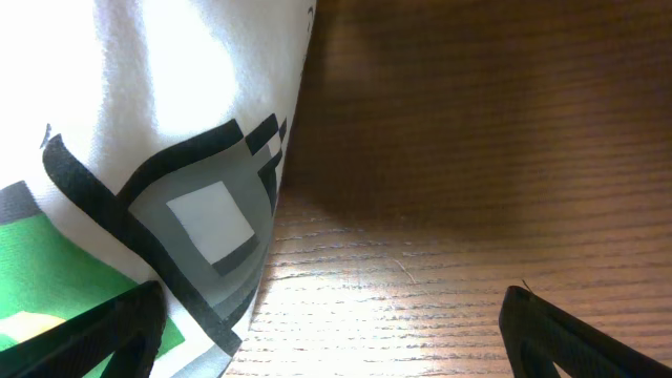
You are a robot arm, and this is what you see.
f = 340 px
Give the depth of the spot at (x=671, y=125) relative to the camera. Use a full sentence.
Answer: From the lens, the spot at (x=671, y=125) is about 12.1cm away.
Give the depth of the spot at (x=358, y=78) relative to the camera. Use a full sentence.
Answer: From the lens, the spot at (x=358, y=78) is about 12.8cm away.
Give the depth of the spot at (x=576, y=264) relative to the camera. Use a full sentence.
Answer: From the lens, the spot at (x=576, y=264) is about 12.6cm away.
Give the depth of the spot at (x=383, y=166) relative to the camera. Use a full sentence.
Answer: From the lens, the spot at (x=383, y=166) is about 12.9cm away.
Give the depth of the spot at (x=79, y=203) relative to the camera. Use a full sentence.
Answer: From the lens, the spot at (x=79, y=203) is about 7.4cm away.
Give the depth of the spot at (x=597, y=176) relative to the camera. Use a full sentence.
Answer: From the lens, the spot at (x=597, y=176) is about 12.4cm away.
